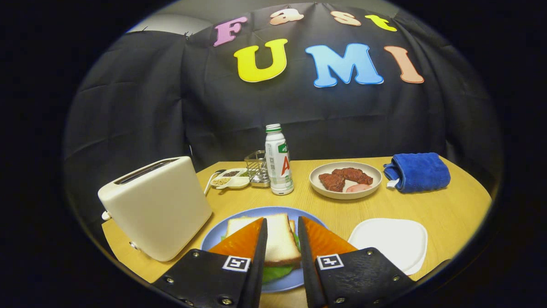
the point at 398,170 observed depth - 11.5 inches.
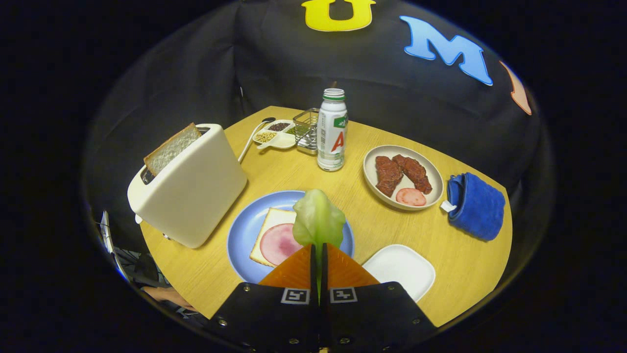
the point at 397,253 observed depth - 8.1 inches.
